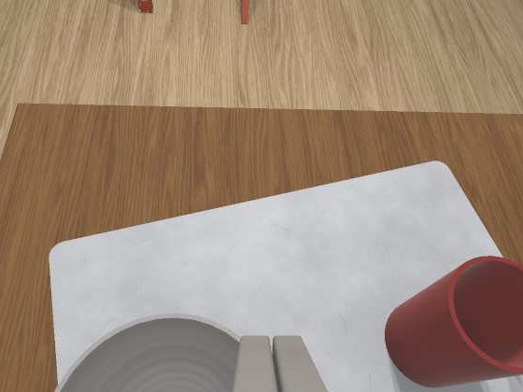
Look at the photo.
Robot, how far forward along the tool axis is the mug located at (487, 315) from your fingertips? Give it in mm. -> Still 144 millimetres.
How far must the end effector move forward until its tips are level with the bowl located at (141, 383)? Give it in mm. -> Estimated 138 millimetres.
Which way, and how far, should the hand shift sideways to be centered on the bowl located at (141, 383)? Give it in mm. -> I'd say 77 millimetres left.
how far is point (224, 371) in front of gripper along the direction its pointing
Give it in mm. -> Roughly 136 millimetres ahead of the tips.
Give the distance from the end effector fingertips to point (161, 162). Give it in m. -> My estimate: 0.277 metres.
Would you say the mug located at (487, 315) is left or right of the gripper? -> Right, no doubt.
